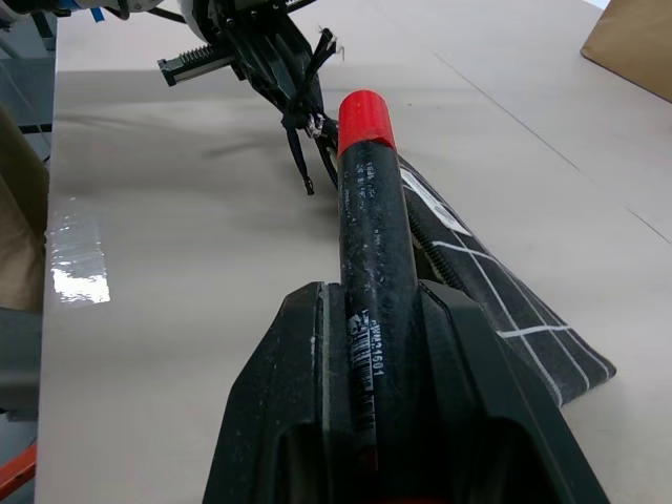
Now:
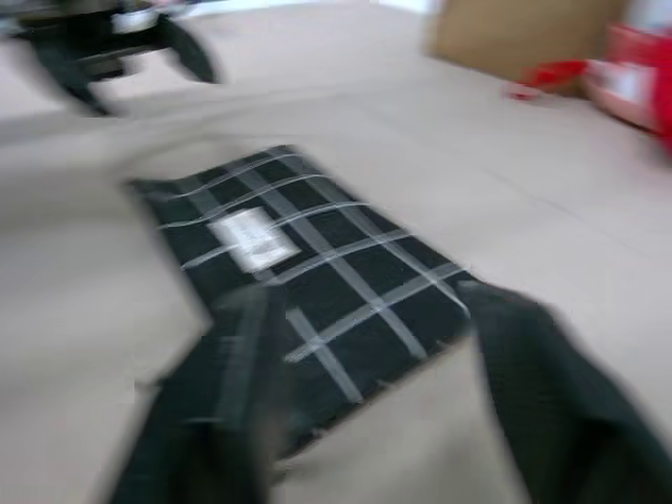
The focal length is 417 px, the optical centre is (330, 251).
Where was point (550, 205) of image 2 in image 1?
out of view
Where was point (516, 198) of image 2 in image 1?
out of view
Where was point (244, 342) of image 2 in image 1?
on the gripper
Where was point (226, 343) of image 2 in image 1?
on the gripper
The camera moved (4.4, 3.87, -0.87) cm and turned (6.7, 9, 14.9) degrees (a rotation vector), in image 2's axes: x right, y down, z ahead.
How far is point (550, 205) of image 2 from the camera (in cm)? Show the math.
In image 1: out of view, so can't triangulate
Estimated depth ≈ 27.8 cm
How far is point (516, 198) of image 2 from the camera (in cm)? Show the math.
In image 1: out of view, so can't triangulate
Estimated depth ≈ 28.3 cm
